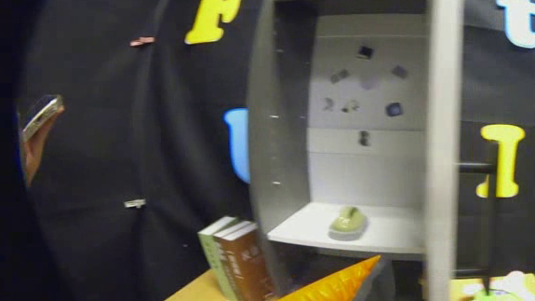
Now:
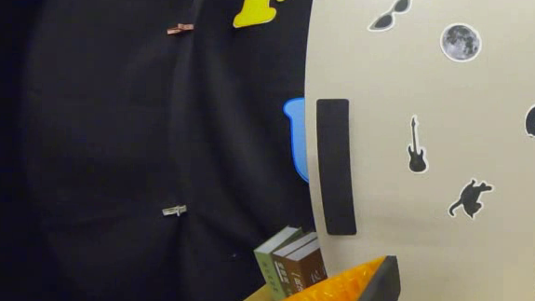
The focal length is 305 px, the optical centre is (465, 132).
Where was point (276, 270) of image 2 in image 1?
[216, 249]
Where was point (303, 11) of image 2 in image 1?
[247, 32]
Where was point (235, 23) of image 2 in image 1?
[187, 40]
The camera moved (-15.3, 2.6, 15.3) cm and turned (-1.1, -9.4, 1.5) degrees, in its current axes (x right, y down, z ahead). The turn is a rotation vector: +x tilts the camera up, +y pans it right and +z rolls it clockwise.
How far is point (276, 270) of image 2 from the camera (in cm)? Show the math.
In image 1: (216, 249)
Lens distortion: too large to triangulate
Estimated depth ~ 46.1 cm
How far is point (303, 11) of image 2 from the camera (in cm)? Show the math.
In image 1: (247, 32)
Lens distortion: too large to triangulate
Estimated depth ~ 79.6 cm
